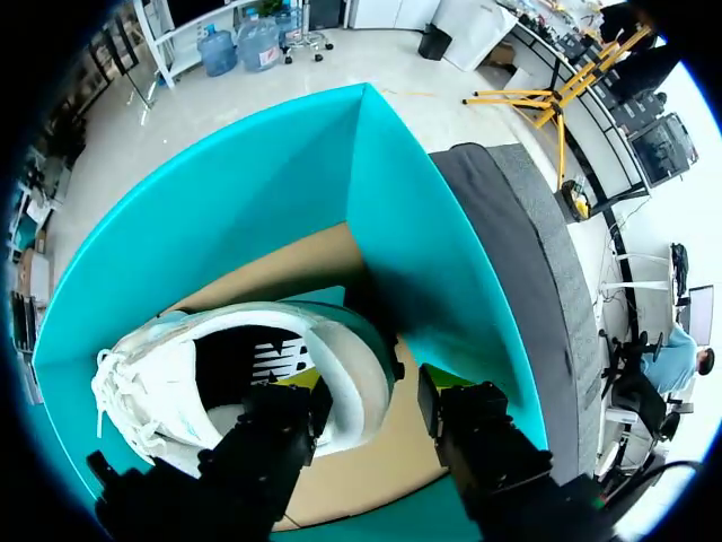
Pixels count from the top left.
200 mm: is the box wall at [416, 226] farther than that from the camera? Reply YES or NO. NO
What's the distance from my viewpoint to the surface at [230, 277]? (in mm) 175
I need the depth offset of the surface at [434, 88] relative to the surface at [443, 192], please. (in mm) 1183
